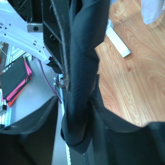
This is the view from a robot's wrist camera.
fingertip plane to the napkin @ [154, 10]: 0.349 m
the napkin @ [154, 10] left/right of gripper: right
